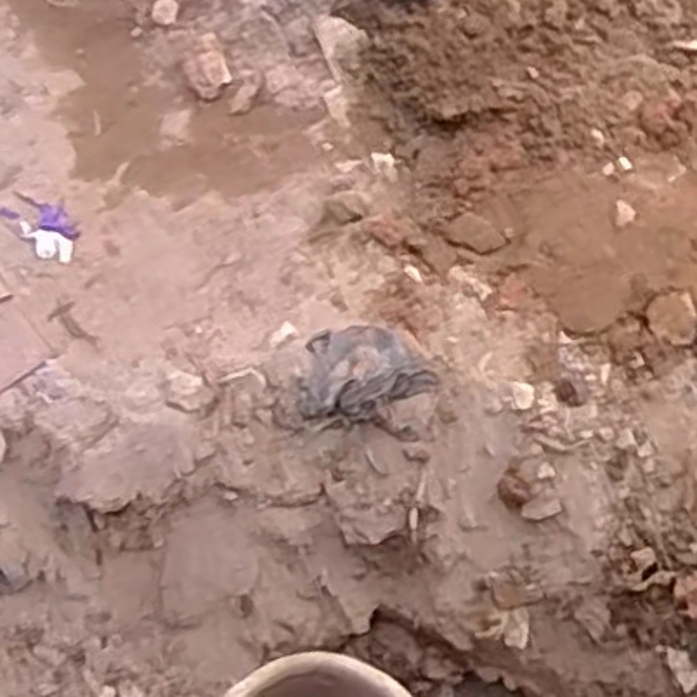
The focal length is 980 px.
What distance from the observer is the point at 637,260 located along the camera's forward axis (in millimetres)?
1239

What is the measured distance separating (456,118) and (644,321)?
353 millimetres

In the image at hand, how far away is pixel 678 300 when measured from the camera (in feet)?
3.956

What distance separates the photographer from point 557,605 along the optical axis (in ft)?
4.104

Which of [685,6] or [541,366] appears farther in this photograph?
[685,6]

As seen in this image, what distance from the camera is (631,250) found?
4.085 ft

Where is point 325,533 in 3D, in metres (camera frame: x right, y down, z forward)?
(-0.030, 0.238, 1.263)

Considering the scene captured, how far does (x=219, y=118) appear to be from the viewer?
51.67 inches

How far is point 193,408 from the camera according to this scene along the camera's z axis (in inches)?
47.10

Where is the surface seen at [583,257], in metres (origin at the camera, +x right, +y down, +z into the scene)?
(0.298, -0.115, 1.241)

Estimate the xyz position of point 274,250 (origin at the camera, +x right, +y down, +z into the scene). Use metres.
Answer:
(-0.094, -0.125, 1.267)

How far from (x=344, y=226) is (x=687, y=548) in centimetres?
59.0

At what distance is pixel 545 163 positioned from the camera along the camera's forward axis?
1278 millimetres

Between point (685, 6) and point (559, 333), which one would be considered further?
point (685, 6)

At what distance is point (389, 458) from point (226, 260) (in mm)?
326

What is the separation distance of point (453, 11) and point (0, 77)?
61.3 centimetres

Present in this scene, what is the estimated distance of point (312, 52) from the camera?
1340 mm

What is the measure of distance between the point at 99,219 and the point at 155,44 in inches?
10.92

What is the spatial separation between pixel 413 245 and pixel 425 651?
2.016 ft

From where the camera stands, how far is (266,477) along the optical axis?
122.1 cm
